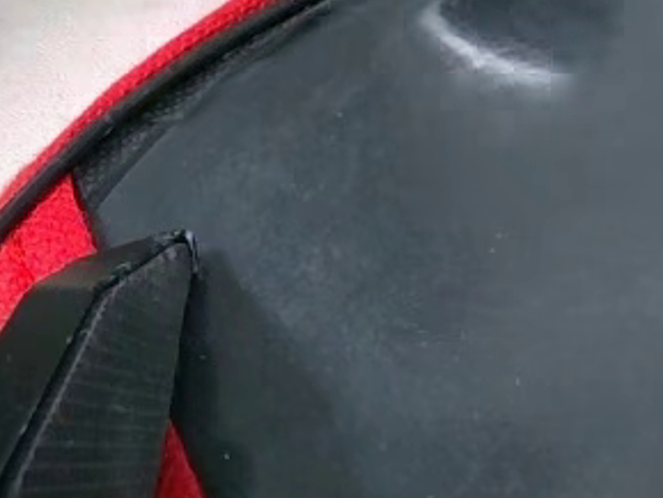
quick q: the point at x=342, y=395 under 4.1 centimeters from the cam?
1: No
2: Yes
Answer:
1
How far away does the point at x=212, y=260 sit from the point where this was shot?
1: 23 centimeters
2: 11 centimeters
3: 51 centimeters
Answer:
2
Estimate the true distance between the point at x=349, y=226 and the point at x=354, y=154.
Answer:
1 centimeter
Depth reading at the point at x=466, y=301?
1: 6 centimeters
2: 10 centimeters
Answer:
2
